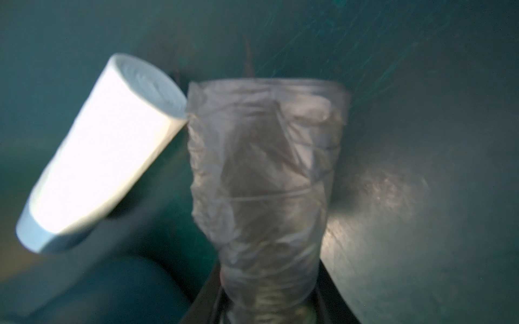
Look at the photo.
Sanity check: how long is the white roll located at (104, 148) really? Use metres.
Roughly 0.141 m.
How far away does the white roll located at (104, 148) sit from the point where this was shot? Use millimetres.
Approximately 108 mm.
